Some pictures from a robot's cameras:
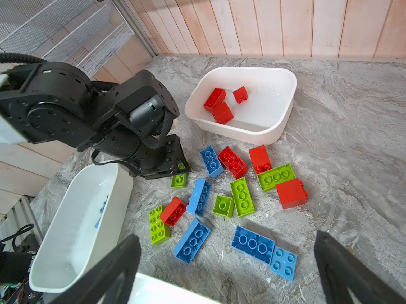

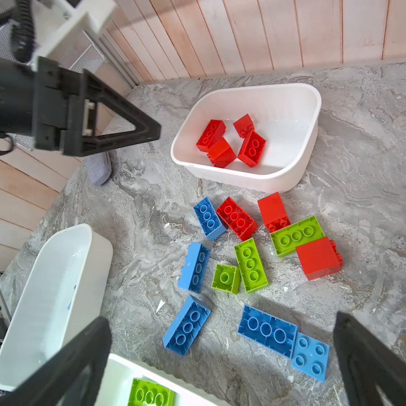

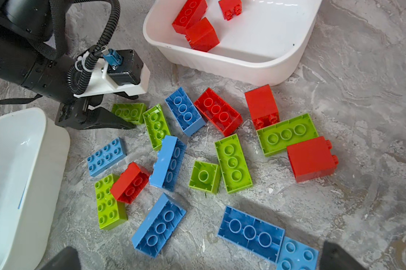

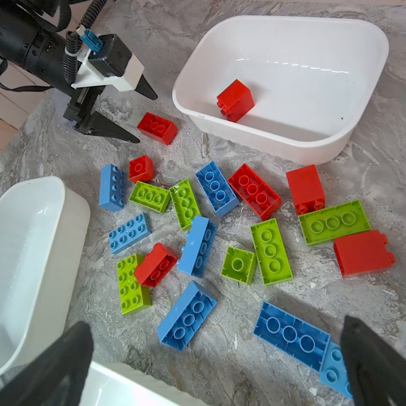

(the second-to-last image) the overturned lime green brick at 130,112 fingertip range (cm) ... 32.3
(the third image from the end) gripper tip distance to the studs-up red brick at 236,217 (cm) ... 25.9
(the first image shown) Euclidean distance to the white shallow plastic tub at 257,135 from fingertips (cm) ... 24.7
